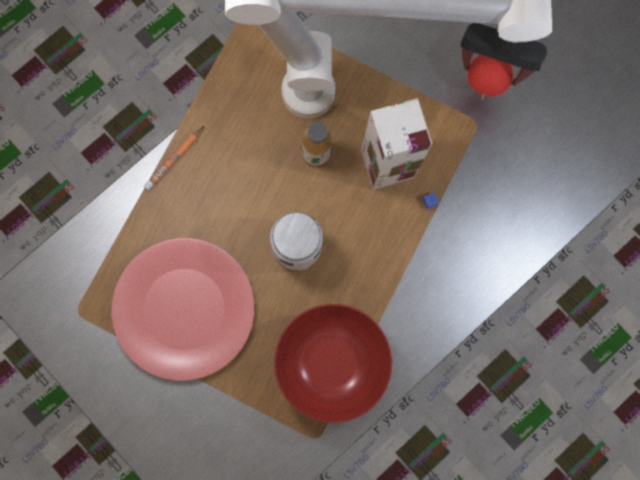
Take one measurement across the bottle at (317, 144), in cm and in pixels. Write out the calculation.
True span ≈ 4.2 cm
Endpoints: (303, 143), (330, 146)
Span in pixels = √((330 - 303)² + (146 - 143)²) = 27 px
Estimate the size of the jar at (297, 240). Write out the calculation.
True span ≈ 7.7 cm
Endpoints: (272, 246), (322, 236)
Span in pixels = √((322 - 272)² + (246 - 236)²) = 51 px
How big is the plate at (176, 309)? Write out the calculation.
True span ≈ 22.5 cm
Endpoints: (112, 309), (253, 309)
Span in pixels = 253 - 112 = 141 px
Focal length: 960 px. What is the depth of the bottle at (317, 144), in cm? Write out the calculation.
Depth = focal length × true span / span in pixels = 960 × 4.2 / 27 = 149.3 cm
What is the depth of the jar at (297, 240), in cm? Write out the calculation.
Depth = focal length × true span / span in pixels = 960 × 7.7 / 51 = 144.9 cm
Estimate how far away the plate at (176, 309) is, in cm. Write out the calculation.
Depth = focal length × true span / span in pixels = 960 × 22.5 / 141 = 153.2 cm
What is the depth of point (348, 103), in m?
1.604
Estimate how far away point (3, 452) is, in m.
2.141
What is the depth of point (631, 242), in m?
2.246
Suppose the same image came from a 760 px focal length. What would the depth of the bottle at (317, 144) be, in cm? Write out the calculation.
Depth = focal length × true span / span in pixels = 760 × 4.2 / 27 = 118.2 cm
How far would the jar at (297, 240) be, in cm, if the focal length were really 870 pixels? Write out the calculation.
Depth = focal length × true span / span in pixels = 870 × 7.7 / 51 = 131.4 cm
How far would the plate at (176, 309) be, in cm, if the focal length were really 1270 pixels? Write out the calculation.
Depth = focal length × true span / span in pixels = 1270 × 22.5 / 141 = 202.7 cm
